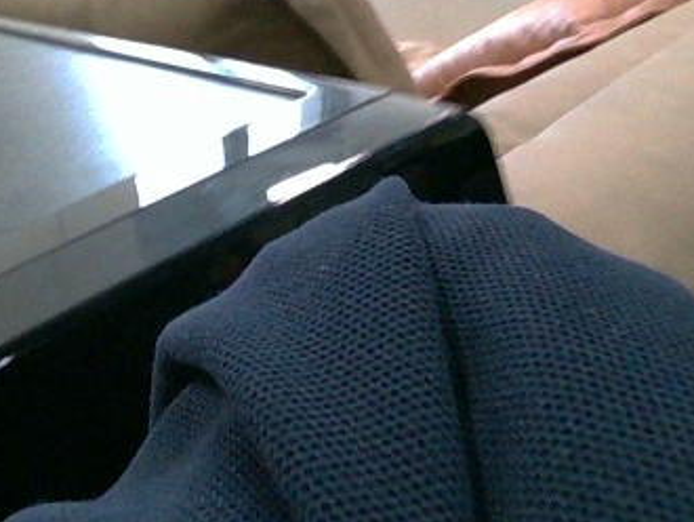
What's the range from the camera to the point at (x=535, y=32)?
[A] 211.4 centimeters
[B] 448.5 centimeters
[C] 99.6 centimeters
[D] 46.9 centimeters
C
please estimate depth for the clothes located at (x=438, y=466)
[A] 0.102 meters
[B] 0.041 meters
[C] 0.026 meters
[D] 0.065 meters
D
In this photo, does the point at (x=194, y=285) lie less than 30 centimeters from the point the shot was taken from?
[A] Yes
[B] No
A
